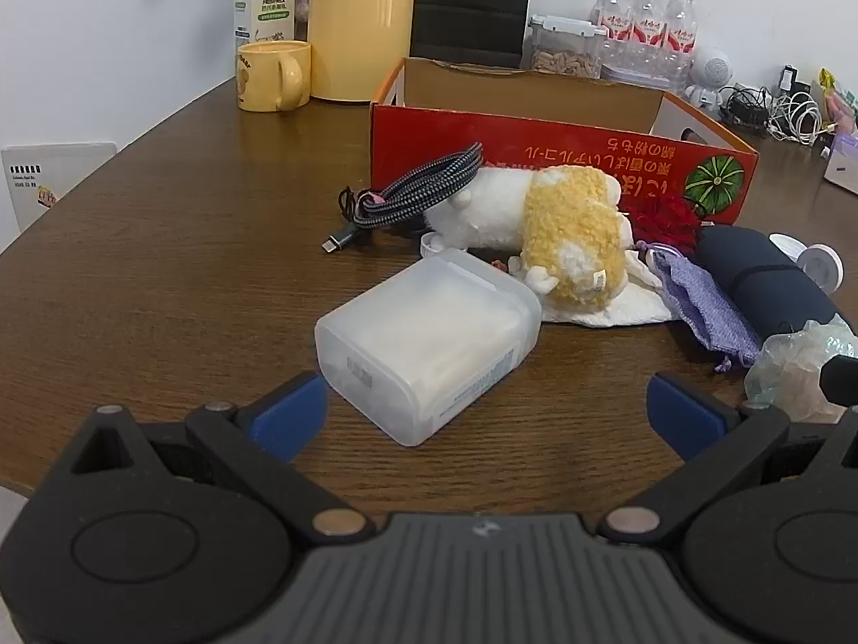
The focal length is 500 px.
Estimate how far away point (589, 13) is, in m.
0.802
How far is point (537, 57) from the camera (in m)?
0.722
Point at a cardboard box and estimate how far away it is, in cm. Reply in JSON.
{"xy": [661, 146], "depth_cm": 37.7}
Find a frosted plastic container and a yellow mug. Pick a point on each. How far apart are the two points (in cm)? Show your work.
Frosted plastic container: pixel (422, 343), depth ~ 19.2 cm
Yellow mug: pixel (272, 70), depth ~ 52.3 cm
Offset in the image plane ~ 33.5 cm
Depth offset = 52.3 - 19.2 = 33.1 cm
Distance = sqrt(offset in the image plane**2 + depth offset**2) = sqrt(33.5**2 + 33.1**2) = 47.1 cm
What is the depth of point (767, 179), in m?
0.572
